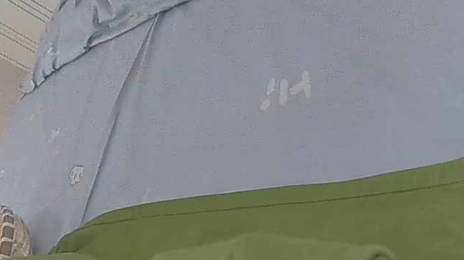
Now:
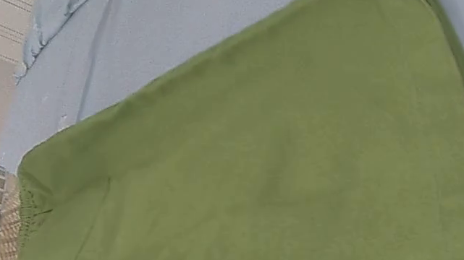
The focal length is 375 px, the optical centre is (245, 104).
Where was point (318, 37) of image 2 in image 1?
[390, 219]
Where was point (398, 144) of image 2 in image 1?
out of view
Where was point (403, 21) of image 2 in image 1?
out of view
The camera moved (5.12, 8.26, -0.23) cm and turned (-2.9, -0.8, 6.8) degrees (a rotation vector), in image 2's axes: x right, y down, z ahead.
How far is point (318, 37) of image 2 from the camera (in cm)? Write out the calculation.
Same point in image 1: (390, 219)
Lens distortion: too large to triangulate
Estimated depth ≈ 20.5 cm
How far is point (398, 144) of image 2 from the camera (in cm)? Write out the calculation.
Same point in image 1: out of view, so can't triangulate
Estimated depth ≈ 15.0 cm
